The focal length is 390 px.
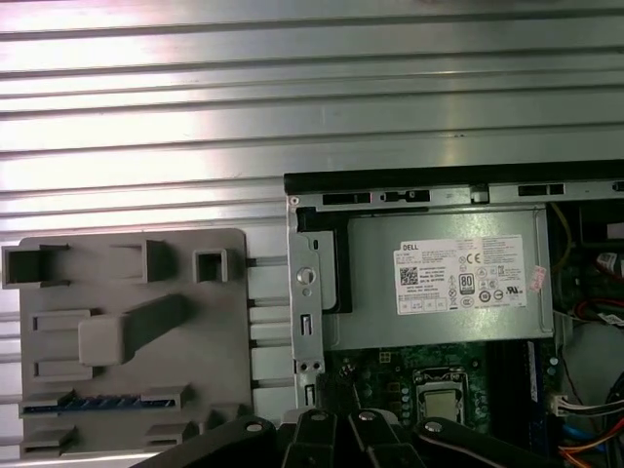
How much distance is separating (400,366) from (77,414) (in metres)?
0.312

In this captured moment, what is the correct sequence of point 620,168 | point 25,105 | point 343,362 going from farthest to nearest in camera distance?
point 25,105, point 343,362, point 620,168

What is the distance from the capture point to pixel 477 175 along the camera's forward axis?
216 mm

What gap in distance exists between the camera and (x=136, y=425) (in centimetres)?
36.6

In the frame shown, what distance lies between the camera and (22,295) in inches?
14.57

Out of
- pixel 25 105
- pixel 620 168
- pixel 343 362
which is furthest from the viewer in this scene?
pixel 25 105

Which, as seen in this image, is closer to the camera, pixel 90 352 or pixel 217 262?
pixel 90 352

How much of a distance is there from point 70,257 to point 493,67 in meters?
0.465

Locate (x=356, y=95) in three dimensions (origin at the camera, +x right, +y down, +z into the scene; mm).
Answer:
(46, -145, 389)

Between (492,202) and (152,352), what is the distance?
1.062 ft

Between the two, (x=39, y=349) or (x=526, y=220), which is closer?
(x=526, y=220)

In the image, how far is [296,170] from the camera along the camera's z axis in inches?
15.14

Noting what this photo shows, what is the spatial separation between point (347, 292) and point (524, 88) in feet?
1.071

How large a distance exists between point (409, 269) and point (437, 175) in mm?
55

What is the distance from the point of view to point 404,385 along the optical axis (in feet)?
1.182

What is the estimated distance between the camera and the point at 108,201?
38.1 centimetres

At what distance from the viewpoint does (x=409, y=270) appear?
225 millimetres

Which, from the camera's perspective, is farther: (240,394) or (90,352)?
(240,394)

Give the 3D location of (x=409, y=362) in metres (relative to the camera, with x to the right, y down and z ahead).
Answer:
(0.093, 0.116, 0.364)

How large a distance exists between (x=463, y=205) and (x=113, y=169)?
33.0 cm

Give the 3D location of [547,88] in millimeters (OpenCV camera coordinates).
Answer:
(245, -156, 395)

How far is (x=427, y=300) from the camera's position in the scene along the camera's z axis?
22.5cm

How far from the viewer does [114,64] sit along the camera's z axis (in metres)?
0.384
